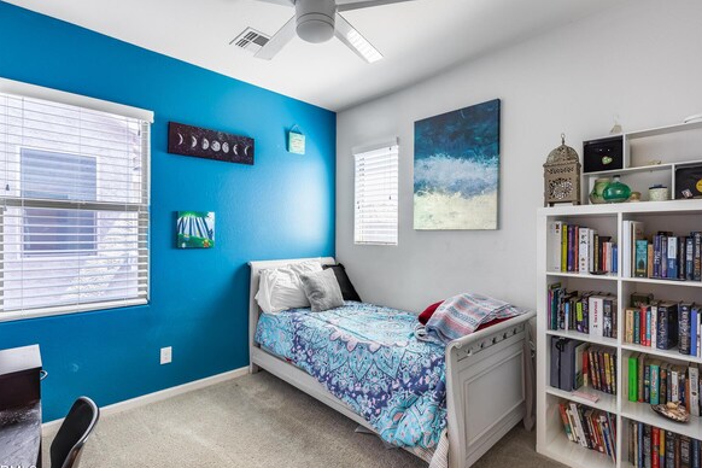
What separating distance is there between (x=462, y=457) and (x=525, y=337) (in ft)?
3.19

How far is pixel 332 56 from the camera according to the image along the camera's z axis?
2.69 meters

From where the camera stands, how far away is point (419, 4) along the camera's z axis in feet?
6.79

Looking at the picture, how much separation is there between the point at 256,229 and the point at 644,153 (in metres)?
2.79

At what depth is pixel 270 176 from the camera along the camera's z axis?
334 cm

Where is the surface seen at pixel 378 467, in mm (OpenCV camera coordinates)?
(145, 1268, 1949)

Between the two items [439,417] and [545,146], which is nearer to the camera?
[439,417]

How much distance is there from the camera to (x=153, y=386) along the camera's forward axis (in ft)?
8.65

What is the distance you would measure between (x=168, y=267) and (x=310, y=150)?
5.83 feet

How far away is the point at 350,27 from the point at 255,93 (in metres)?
1.64

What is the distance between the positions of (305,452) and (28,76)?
2794mm

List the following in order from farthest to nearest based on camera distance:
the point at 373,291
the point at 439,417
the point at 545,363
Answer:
the point at 373,291, the point at 545,363, the point at 439,417

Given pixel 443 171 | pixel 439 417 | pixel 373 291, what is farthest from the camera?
pixel 373 291

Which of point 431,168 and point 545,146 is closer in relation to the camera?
point 545,146

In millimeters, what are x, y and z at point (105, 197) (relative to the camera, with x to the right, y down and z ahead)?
(-1695, -254, 2423)

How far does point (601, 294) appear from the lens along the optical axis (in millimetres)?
2115

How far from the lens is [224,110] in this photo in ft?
9.95

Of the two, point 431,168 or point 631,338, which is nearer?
point 631,338

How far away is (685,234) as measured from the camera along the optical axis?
6.29 ft

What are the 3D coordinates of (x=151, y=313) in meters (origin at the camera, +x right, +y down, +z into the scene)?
(-1.49, 0.59, 2.61)

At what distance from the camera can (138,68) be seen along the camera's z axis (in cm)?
255

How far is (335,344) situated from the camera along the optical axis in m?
2.37

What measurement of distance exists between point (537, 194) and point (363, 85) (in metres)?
1.72
